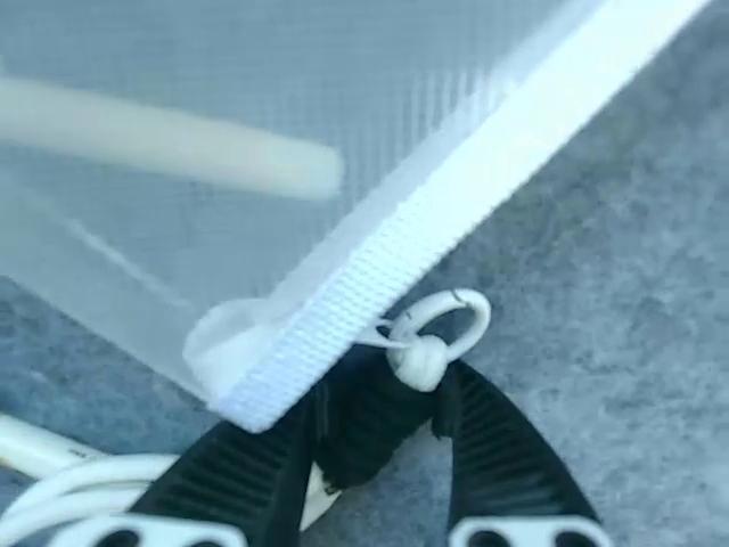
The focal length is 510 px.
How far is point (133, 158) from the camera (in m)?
0.104
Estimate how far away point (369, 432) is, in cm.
11.3
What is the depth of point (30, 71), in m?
0.096
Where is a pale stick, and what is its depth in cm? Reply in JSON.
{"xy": [171, 144], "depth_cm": 10.3}
